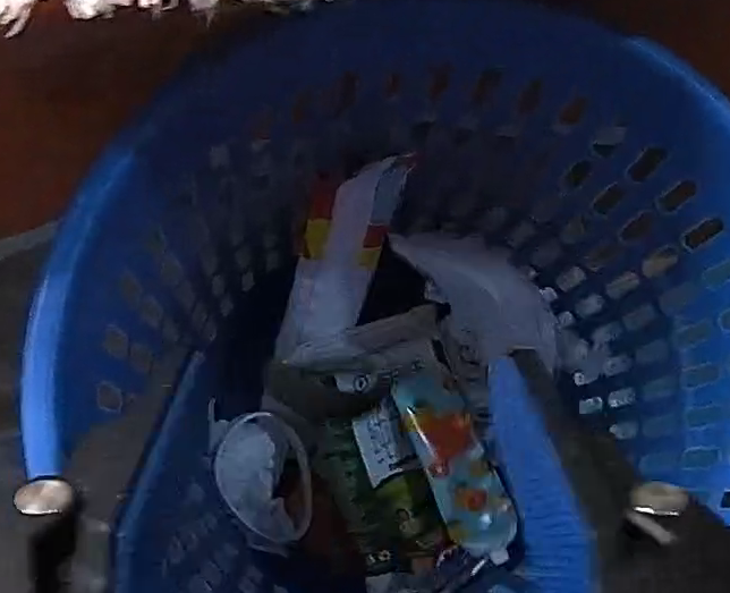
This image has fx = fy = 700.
the spot at pixel (132, 2) range from camera = 12.8 centimetres
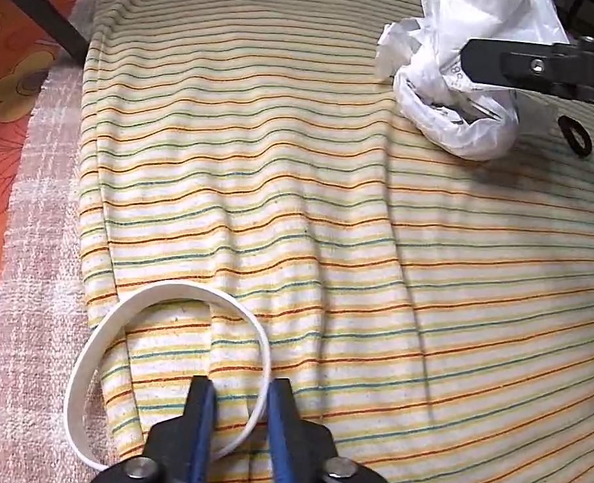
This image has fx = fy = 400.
the spot at pixel (410, 476) range from camera = 12.1 centimetres
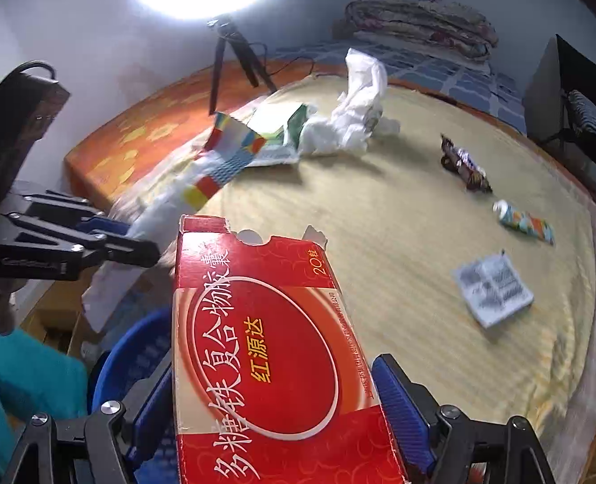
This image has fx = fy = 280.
the spot at pixel (412, 149) range from camera = 32.5 centimetres
